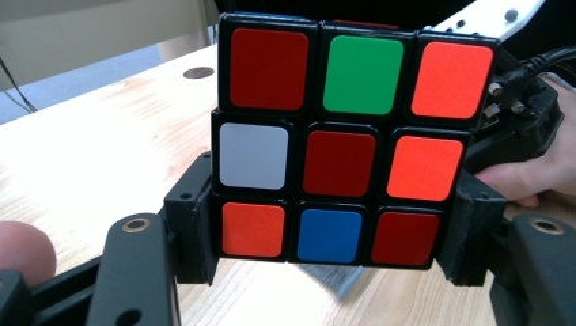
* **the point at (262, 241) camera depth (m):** 0.085
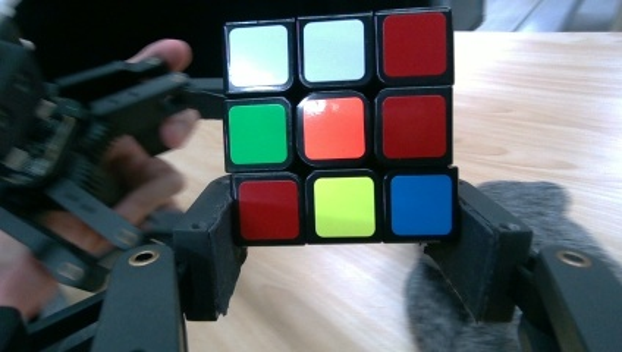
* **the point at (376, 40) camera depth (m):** 0.081
